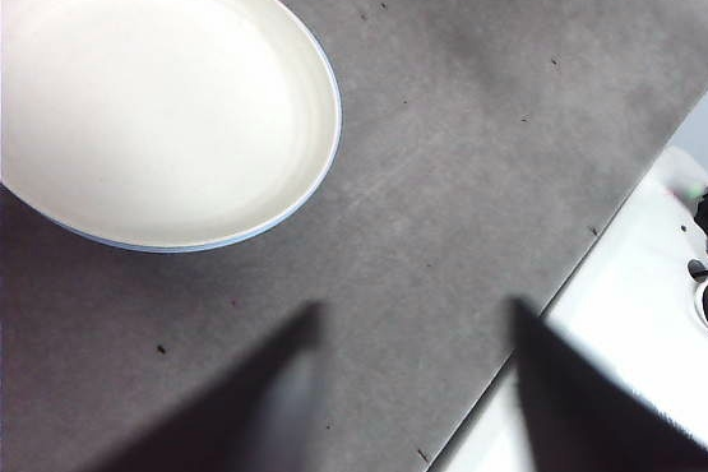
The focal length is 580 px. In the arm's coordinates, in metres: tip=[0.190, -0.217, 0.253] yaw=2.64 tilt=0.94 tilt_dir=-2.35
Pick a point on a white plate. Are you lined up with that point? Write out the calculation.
White plate: at (171, 98)
Where the gripper would land, going straight down: (267, 436)
Gap right in the image ≈ -0.081 m
Gap up in the image ≈ 0.165 m
Image right, in the arm's axes = (cos(yaw), sin(yaw)) = (cos(2.64), sin(2.64)) = (-0.877, 0.481)
Image up, in the arm's axes = (-sin(yaw), cos(yaw)) = (-0.481, -0.877)
Move = gap right × image right + gap up × image up = -0.081 × (-0.877, 0.481) + 0.165 × (-0.481, -0.877) = (-0.008, -0.184) m
New position = tip + move = (0.190, -0.217) + (-0.008, -0.184) = (0.182, -0.401) m
Length of the move = √((-0.008)² + (-0.184)²) = 0.184 m
Lined up (within 0.02 m)? 0.184 ≥ 0.02, so no
